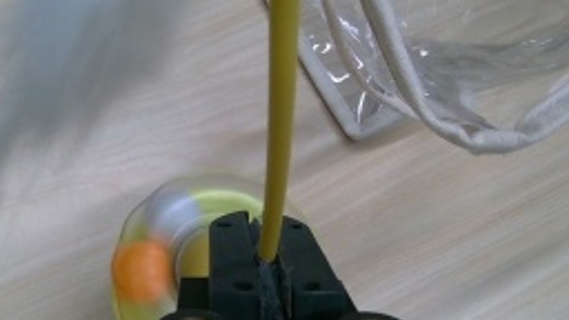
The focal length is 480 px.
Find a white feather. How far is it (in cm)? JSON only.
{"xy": [76, 43], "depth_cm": 26.6}
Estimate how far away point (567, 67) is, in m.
0.321
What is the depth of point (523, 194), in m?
0.291
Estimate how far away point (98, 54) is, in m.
0.266
